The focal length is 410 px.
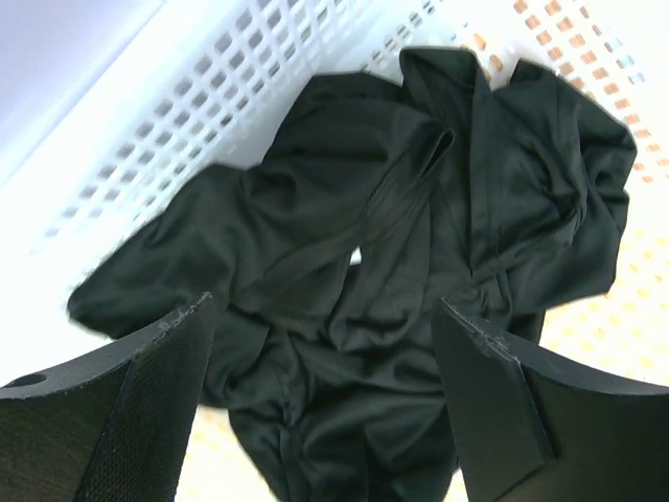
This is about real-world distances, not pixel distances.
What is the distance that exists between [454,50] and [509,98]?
4.1cm

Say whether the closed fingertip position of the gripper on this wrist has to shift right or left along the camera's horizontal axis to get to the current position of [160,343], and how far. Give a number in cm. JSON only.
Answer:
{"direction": "left", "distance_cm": 3.9}

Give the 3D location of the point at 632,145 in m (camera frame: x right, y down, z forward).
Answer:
(0.165, -0.060, 0.225)

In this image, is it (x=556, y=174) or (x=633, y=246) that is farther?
(x=633, y=246)

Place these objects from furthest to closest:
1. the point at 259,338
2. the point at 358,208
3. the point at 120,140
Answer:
the point at 259,338
the point at 358,208
the point at 120,140

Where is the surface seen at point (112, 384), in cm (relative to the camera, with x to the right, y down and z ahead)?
(-4.2, 2.5, 7.7)

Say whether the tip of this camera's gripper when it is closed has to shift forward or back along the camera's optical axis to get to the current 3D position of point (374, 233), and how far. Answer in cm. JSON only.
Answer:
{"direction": "forward", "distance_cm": 7.0}

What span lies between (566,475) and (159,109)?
0.579ft

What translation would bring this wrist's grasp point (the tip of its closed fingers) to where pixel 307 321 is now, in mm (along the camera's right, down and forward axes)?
(-12, 20, 82)

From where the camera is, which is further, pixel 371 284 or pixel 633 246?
pixel 633 246

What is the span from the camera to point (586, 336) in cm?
28.5

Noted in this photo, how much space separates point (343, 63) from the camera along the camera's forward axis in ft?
0.754

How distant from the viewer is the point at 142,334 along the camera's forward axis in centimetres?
10.6

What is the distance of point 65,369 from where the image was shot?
0.270ft

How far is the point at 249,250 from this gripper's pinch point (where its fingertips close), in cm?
8.0

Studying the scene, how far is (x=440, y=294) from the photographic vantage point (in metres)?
0.233

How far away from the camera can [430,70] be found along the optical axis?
22.8 cm

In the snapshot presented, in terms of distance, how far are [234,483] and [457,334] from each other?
242mm

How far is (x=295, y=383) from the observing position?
239 mm

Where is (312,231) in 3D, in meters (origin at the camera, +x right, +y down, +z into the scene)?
(-0.012, -0.011, 0.213)

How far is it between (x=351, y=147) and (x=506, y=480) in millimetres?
164

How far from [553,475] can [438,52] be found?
0.216 m

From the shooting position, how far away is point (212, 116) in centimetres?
20.2

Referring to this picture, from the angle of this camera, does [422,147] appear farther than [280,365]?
No

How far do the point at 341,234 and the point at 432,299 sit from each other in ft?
0.219

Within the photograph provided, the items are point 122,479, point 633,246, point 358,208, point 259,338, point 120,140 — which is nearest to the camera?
point 122,479

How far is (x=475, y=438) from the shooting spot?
105 millimetres
